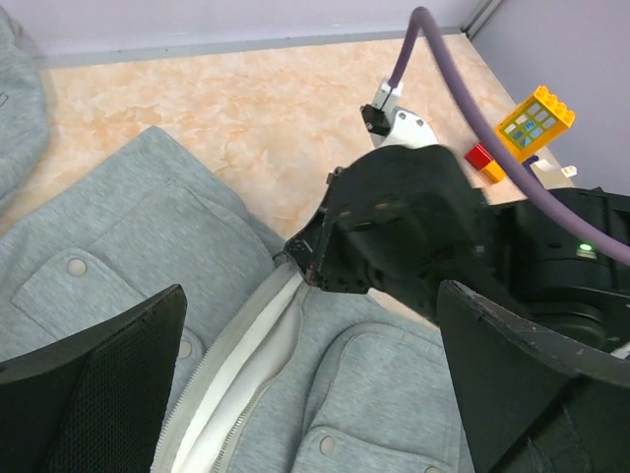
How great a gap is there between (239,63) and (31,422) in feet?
1.855

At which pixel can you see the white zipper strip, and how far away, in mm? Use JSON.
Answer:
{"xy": [249, 345], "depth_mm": 404}

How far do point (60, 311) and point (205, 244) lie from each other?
0.138 m

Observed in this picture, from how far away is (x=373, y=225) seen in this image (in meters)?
0.210

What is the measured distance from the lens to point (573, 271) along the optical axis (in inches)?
8.08

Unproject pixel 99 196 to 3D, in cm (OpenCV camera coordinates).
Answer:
(-20.6, -3.8, 40.5)

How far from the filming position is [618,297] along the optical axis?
19.5 cm

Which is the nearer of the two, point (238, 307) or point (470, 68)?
point (238, 307)

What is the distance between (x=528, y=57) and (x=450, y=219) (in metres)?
0.755

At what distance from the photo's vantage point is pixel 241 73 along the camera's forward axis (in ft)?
1.833

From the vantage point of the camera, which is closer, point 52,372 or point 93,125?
point 52,372

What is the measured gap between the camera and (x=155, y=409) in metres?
0.118

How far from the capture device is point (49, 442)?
2.82 inches

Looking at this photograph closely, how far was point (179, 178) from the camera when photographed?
1.430ft

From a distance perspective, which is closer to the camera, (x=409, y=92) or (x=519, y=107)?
(x=519, y=107)

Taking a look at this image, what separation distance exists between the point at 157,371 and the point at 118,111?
0.424 metres

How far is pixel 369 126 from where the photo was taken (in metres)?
0.329

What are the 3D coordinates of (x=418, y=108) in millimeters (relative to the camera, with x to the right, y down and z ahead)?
(163, -200, 666)
